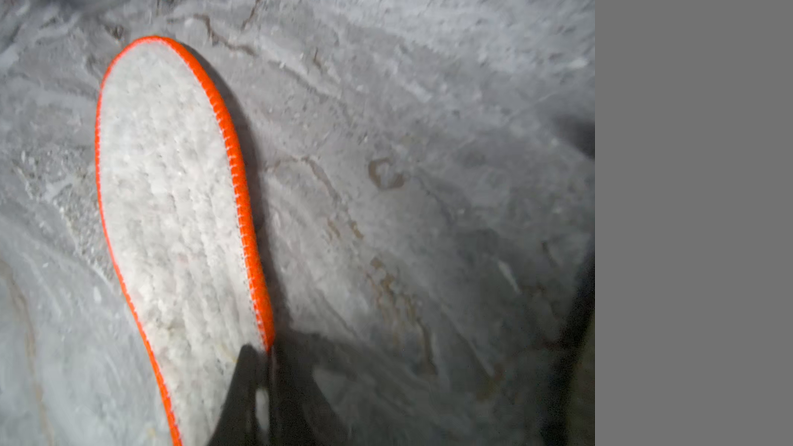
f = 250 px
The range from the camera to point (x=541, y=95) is 0.11 m.
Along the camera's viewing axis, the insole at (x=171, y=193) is 0.11 m out.
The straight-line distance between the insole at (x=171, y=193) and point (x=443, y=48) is 0.13 m.
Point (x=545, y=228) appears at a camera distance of 0.10 m.
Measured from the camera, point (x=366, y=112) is 0.11 m away.
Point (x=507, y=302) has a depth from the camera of 0.10 m.
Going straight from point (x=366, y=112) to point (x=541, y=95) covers 0.06 m.
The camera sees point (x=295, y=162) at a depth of 0.11 m.
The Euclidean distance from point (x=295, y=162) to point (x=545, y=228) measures 0.09 m.
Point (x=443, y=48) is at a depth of 0.11 m.
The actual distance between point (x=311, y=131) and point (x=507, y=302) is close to 0.09 m.
